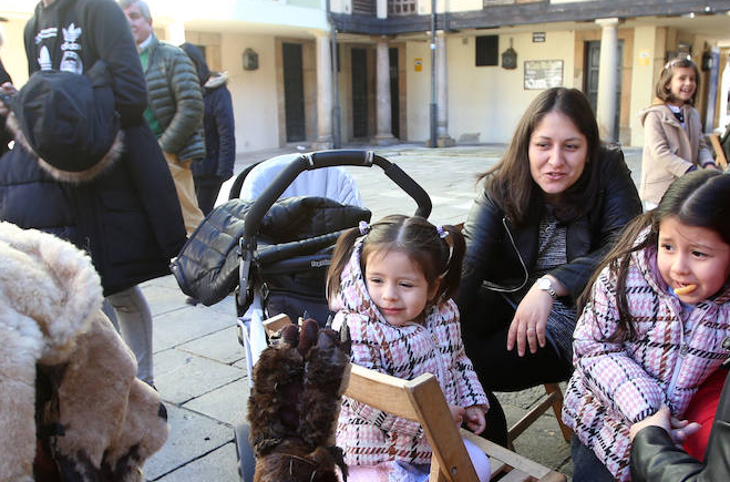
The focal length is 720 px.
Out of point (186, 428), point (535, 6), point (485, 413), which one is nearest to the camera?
point (485, 413)

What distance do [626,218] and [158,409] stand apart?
2.22 meters

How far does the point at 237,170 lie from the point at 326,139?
510 cm

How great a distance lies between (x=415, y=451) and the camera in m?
2.03

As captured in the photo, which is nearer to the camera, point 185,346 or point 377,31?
point 185,346

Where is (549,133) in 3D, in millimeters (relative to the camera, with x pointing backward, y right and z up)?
(-2681, 698, 395)

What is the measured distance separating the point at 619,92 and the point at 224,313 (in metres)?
14.7

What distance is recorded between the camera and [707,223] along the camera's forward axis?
186 centimetres

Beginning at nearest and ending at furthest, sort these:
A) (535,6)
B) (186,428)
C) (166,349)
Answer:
(186,428) → (166,349) → (535,6)

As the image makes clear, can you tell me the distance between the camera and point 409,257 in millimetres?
2117

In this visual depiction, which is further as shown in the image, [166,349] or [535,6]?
[535,6]

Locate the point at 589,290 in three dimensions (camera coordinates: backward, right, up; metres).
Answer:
(-2.18, 0.70, -0.16)

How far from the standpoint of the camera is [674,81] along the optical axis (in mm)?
5020

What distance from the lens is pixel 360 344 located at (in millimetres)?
2135

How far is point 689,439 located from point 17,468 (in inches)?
61.3

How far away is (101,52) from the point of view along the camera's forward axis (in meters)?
3.13

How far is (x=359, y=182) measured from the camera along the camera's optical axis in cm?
1067

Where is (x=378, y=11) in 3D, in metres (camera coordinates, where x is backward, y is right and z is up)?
(-20.23, 0.46, 6.13)

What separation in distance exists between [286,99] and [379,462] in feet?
58.9

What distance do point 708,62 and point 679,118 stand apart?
15322 millimetres

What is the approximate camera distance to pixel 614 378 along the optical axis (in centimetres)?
190

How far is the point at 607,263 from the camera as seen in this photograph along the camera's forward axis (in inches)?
83.5

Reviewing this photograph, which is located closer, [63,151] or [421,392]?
[421,392]
